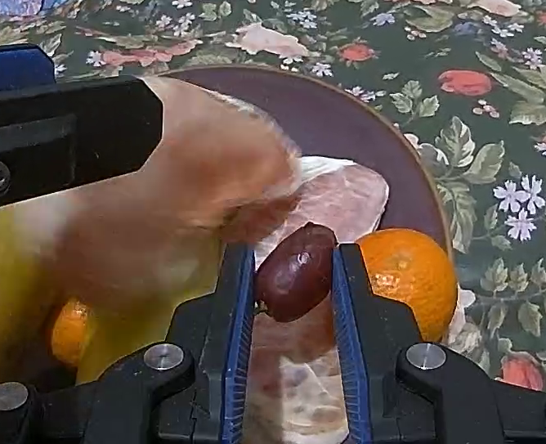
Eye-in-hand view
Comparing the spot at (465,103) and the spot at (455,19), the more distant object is the spot at (455,19).
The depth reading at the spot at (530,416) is 68mm.
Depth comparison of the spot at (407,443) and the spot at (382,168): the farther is the spot at (382,168).
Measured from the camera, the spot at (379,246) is 134mm away.
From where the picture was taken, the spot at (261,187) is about 133mm away.
